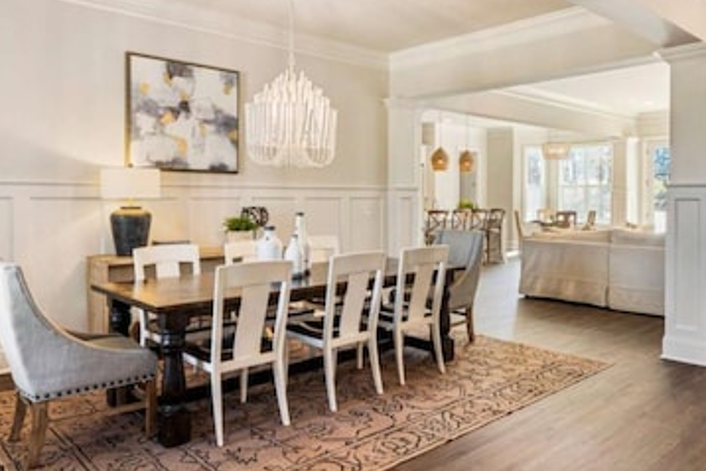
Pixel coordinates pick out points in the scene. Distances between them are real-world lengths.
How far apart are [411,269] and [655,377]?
185 cm

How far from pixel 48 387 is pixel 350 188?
13.1 feet

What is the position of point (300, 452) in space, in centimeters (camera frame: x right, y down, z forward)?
(-23, 104, 299)

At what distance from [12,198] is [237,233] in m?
1.63

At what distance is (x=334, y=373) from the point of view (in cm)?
389

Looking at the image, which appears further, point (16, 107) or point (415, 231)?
point (415, 231)

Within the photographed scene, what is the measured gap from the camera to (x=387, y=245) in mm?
6866

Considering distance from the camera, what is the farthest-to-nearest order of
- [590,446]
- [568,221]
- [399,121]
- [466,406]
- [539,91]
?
[568,221] > [539,91] > [399,121] > [466,406] > [590,446]

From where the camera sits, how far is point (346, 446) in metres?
3.03

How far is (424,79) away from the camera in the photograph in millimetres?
6253

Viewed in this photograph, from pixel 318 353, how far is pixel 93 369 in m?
2.00

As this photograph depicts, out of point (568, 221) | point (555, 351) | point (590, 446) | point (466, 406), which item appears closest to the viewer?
point (590, 446)

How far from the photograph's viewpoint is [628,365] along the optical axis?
13.4 feet

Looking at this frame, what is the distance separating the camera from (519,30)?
516 cm

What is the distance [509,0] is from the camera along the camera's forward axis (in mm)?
4477

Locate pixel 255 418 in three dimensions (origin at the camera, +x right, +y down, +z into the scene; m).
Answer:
(-0.51, 1.01, 3.48)

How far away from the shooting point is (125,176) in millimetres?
4665

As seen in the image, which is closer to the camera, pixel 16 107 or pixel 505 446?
pixel 505 446

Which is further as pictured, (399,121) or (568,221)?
(568,221)

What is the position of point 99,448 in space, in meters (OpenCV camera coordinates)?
(-1.20, 1.03, 3.19)

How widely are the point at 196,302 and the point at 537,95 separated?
674 cm

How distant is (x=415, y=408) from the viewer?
136 inches

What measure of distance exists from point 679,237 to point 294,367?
9.52 ft
